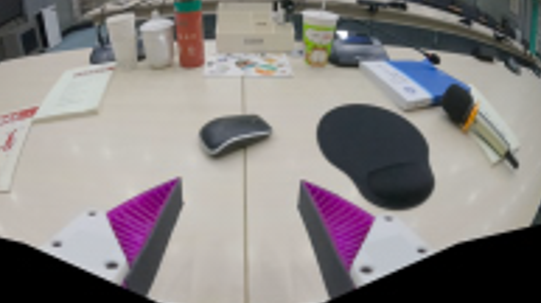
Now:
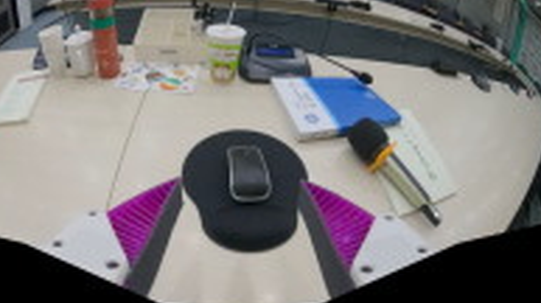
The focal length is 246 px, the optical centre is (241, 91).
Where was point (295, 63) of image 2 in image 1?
[374, 48]
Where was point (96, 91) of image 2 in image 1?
[182, 79]
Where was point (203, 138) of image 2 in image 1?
[324, 113]
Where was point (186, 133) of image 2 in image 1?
[304, 109]
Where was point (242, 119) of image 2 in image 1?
[350, 95]
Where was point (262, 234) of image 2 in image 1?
[416, 186]
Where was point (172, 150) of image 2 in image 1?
[298, 125]
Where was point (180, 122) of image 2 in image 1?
[293, 100]
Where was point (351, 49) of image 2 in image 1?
hidden
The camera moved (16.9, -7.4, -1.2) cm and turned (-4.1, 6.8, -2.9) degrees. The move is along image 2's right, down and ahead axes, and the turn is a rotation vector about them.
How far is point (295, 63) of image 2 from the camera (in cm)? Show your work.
Match in image 1: (374, 48)
Lens distortion: too large to triangulate
Depth by eye ≈ 67.6 cm
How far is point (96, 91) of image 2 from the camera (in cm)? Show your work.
Match in image 1: (182, 79)
Lens distortion: too large to triangulate
Depth by eye ≈ 54.1 cm
